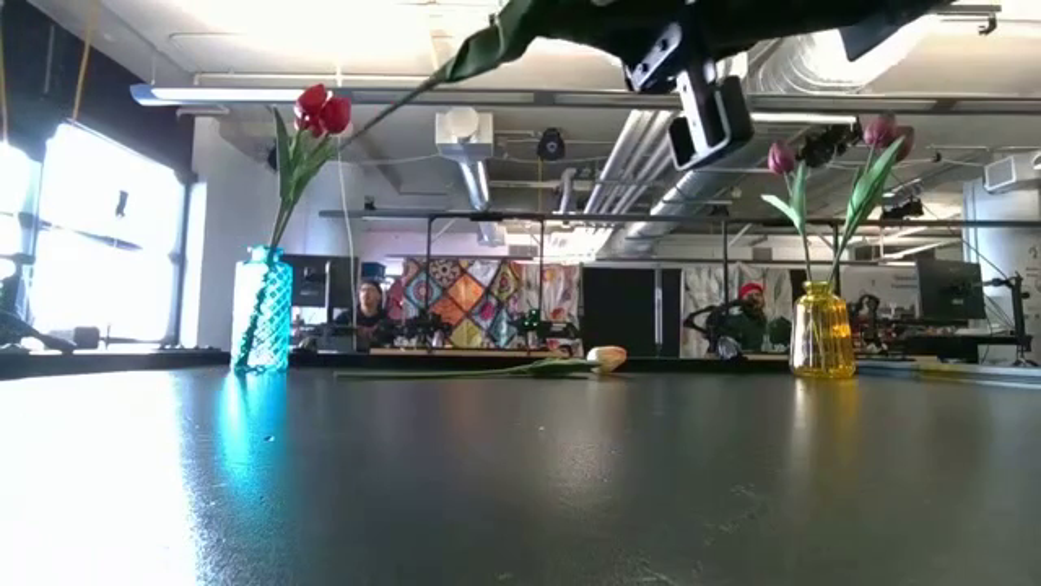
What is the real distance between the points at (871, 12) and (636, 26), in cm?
15.0
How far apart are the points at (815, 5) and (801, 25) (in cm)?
1.3
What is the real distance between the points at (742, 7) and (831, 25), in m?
0.078
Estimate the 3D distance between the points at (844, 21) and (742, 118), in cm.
12.4
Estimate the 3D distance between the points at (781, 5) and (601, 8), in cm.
10.2
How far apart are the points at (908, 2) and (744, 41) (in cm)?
11.0
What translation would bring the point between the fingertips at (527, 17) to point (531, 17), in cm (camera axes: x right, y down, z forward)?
0.2, 0.3, -0.6
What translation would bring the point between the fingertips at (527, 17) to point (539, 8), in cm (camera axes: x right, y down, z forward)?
0.6, -0.3, -0.3
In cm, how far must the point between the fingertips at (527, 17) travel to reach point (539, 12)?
0.9
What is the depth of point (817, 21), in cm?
30.4
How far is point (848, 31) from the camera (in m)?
0.324
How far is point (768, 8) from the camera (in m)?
0.283
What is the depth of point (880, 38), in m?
0.306
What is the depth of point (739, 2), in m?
0.266
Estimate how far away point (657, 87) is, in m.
0.359
